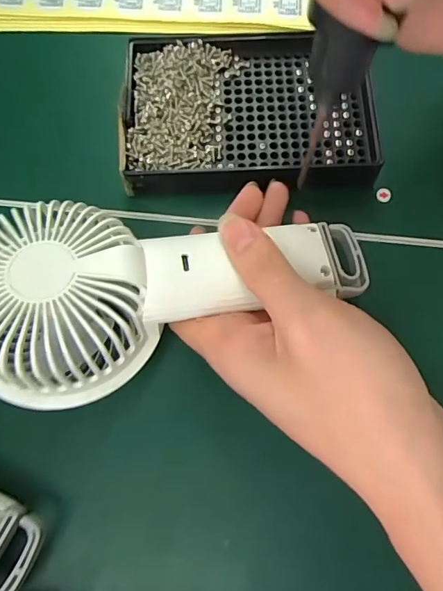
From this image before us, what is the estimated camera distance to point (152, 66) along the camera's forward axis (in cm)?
25.4

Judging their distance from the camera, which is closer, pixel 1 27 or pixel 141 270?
pixel 141 270

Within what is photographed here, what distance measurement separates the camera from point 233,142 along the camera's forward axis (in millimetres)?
245

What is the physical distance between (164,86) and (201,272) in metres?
0.122

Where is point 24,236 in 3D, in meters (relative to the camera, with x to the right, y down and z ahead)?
(-0.082, -0.025, 0.189)

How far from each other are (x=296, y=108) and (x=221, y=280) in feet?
0.403

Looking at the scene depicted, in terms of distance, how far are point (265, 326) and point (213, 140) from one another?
12.2cm

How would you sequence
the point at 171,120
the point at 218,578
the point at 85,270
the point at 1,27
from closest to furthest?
the point at 85,270, the point at 218,578, the point at 171,120, the point at 1,27

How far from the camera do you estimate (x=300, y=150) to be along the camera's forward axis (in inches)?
9.52

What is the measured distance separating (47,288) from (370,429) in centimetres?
13.2

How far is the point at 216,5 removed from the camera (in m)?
0.282

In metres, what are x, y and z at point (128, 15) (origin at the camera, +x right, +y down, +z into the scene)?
(-0.059, -0.181, 0.283)

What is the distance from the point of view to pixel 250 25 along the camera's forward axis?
0.278 meters

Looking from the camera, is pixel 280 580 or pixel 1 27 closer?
pixel 280 580

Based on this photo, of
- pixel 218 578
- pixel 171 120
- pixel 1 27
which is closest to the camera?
pixel 218 578

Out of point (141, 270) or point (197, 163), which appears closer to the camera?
point (141, 270)

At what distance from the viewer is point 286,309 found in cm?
15.7

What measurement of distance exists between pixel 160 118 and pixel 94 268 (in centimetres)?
10.6

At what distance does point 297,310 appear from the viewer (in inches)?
6.07

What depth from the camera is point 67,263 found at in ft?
0.605

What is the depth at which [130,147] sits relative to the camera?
0.242 metres

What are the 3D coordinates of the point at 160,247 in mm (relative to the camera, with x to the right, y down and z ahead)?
(-27, -22, 199)
